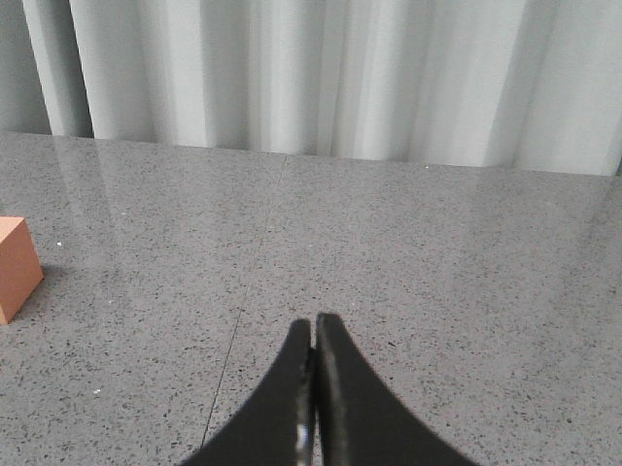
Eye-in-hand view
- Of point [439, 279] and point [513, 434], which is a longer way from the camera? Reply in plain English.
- The farther one is point [439, 279].
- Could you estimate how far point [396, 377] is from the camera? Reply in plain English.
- I'd say 348 millimeters.
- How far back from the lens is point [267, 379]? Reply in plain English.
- Roughly 85 millimeters from the viewpoint.
